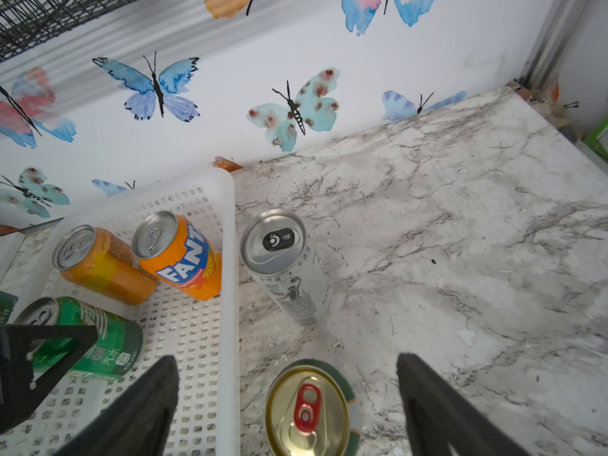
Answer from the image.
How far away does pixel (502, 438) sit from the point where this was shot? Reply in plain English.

The range from the camera to pixel (502, 438) is 6.5 cm.

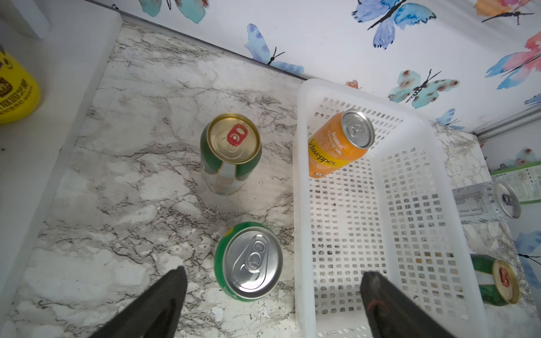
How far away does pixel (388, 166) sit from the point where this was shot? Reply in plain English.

The range from the camera to pixel (388, 166) is 37.3 cm.

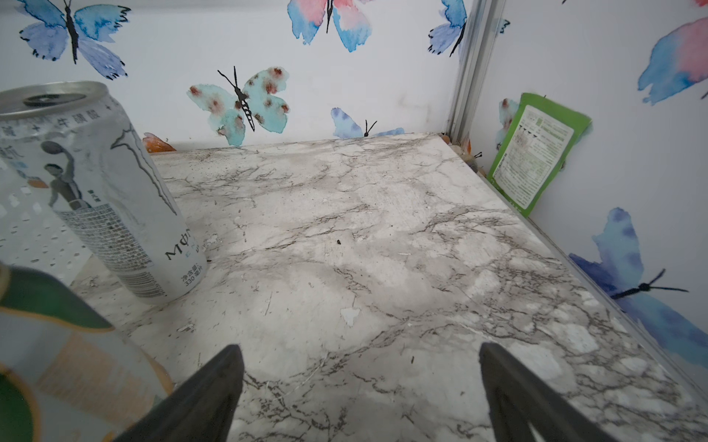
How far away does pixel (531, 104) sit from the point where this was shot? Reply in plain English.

The range from the camera to pixel (531, 104) is 33.7 cm.

